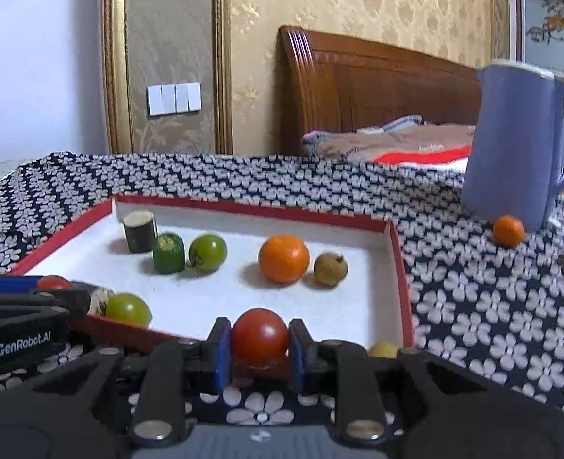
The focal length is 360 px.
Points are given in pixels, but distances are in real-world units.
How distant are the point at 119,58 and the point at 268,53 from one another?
0.553 metres

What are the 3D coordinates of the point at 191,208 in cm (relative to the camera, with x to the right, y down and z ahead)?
(-9.8, -2.3, 38.6)

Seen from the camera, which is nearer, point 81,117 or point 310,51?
point 81,117

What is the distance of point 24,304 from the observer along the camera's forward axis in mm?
119

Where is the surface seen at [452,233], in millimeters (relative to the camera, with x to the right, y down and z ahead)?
(214, 4, 420)

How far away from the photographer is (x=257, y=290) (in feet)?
0.981

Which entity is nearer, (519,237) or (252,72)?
(519,237)

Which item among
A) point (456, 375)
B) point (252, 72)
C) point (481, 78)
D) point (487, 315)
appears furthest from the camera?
point (252, 72)

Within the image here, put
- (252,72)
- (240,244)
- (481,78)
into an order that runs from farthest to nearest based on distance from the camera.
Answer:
(252,72), (481,78), (240,244)

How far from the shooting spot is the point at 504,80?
15.82 inches

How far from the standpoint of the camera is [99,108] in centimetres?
98.8

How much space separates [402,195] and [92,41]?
3.254 feet

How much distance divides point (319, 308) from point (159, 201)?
219 mm

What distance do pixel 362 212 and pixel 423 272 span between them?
0.492 feet

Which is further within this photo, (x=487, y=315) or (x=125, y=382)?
(x=487, y=315)

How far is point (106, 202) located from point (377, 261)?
0.301 m

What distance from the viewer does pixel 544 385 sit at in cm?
19.4

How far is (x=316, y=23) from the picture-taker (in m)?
1.288

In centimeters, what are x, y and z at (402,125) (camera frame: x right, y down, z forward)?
(54.1, -46.5, 151.1)

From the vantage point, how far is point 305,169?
0.617 metres

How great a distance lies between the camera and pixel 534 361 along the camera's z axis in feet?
0.716

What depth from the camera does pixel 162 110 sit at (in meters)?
1.028

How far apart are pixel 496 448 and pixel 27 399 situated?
3.45 inches
